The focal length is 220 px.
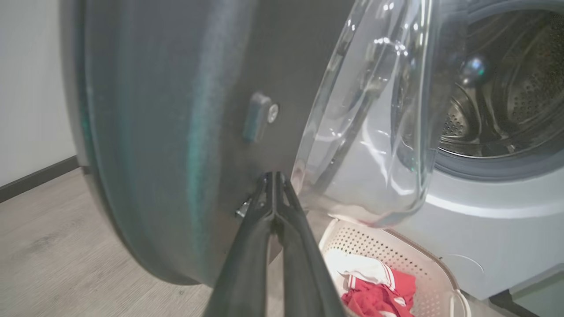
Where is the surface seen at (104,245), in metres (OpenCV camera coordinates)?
(-0.469, 0.249, 0.564)

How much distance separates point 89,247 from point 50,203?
0.226 metres

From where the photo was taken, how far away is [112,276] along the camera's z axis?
51.3cm

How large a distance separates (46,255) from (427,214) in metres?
0.961

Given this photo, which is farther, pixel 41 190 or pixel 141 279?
pixel 41 190

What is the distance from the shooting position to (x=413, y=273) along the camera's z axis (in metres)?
0.526

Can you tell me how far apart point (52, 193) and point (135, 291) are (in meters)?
0.444

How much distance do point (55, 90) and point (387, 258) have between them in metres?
1.009

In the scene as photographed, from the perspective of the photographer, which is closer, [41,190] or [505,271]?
[505,271]

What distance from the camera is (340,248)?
61.3 cm

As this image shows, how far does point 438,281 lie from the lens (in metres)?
0.475

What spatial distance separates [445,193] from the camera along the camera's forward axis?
1.608 ft

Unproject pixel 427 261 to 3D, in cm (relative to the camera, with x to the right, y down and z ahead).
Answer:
(34.4, 25.5, 49.6)

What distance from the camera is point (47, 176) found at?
651mm

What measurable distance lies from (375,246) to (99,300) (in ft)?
2.205

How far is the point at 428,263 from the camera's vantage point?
0.494 metres

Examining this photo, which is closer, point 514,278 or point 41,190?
point 514,278

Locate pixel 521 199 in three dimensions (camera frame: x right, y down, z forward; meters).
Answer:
(0.482, 0.094, 0.406)

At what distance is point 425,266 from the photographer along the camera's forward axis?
1.643 ft

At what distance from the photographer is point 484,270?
0.503 meters

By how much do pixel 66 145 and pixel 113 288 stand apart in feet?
1.551
